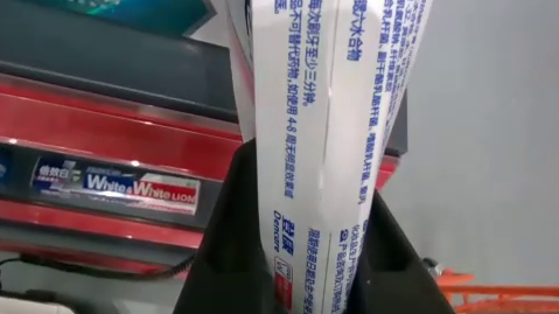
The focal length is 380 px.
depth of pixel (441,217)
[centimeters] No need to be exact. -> 130
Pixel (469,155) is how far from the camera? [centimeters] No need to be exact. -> 137
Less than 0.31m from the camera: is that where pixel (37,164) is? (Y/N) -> N
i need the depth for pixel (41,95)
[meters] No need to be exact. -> 0.19
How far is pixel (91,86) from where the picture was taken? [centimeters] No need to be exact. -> 20
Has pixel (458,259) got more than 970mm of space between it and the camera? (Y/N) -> Y
